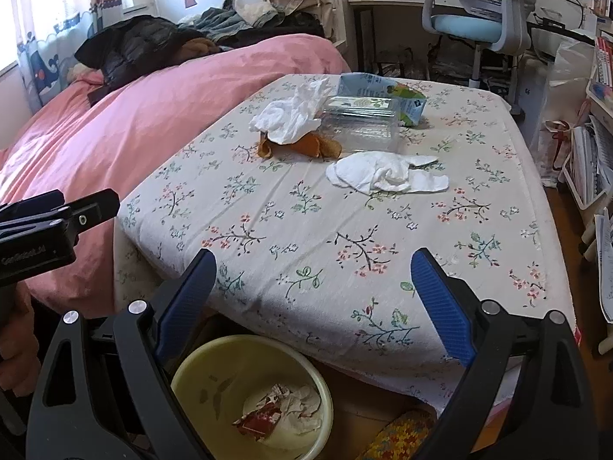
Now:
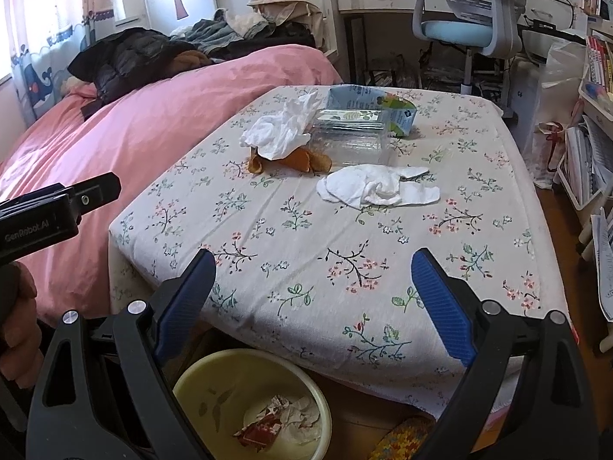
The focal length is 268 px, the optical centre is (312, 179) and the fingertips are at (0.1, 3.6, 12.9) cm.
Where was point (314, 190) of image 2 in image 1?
[323, 175]
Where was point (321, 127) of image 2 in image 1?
[332, 113]
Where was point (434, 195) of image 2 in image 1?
[443, 184]
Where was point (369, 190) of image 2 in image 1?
[379, 176]
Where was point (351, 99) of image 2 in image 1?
[362, 87]
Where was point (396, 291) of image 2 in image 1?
[405, 276]
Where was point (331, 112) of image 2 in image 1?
[342, 99]
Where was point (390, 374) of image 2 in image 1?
[396, 361]
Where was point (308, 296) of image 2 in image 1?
[317, 278]
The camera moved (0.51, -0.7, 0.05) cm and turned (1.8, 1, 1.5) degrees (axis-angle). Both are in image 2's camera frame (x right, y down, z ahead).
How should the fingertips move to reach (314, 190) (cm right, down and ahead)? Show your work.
Match in image 1: (323, 175)
Lens distortion: small
Corrected for the turn = (323, 175) rotated by (-1.8, -1, -1.5) degrees = (318, 183)
Shift in y = 183 - 190 = -7 px, too small to triangulate
Depth ≈ 28.8 cm
Right of the camera = (x - centre x) · depth / focal length = (314 - 312) · 28.8 / 268 = 0.2 cm
Down from the camera = (y - centre y) · depth / focal length = (190 - 179) · 28.8 / 268 = 1.2 cm
Offset = (right, down, depth) - fingertips = (0.2, 1.2, 28.8) - (0.1, 3.6, 12.9) = (0.1, -2.4, 15.9) cm
Would the fingertips close on that exact spot? no
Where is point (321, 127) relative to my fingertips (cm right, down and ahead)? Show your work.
Match in image 1: (332, 113)
Lens distortion: small
Corrected for the turn = (332, 113) rotated by (-1.8, -1, -1.5) degrees = (326, 121)
Shift in y = 121 - 127 = -6 px, too small to triangulate
Depth ≈ 31.1 cm
Right of the camera = (x - centre x) · depth / focal length = (321 - 312) · 31.1 / 268 = 1.0 cm
Down from the camera = (y - centre y) · depth / focal length = (127 - 179) · 31.1 / 268 = -6.0 cm
Offset = (right, down, depth) - fingertips = (1.0, -6.0, 31.1) - (0.1, 3.6, 12.9) = (0.9, -9.6, 18.2) cm
Would the fingertips close on that exact spot? no
